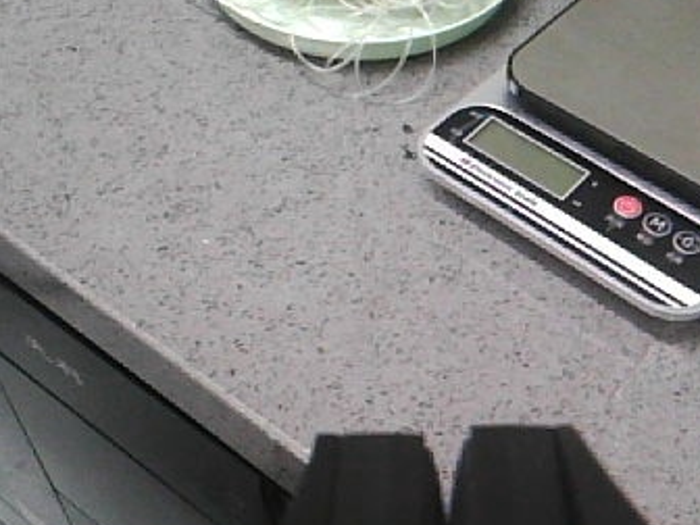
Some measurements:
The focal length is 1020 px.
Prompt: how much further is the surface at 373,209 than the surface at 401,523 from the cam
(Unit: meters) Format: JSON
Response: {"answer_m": 0.362}

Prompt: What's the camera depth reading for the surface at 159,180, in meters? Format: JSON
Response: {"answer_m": 0.468}

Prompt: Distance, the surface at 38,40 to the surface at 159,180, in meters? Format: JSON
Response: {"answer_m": 0.121}

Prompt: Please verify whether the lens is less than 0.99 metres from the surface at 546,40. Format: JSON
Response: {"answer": true}

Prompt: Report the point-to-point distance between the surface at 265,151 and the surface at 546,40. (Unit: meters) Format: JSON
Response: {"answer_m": 0.142}

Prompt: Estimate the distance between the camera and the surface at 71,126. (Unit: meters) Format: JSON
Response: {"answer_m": 0.490}

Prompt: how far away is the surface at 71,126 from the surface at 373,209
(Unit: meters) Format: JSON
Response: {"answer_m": 0.150}

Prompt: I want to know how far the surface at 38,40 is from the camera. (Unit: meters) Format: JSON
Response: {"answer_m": 0.530}

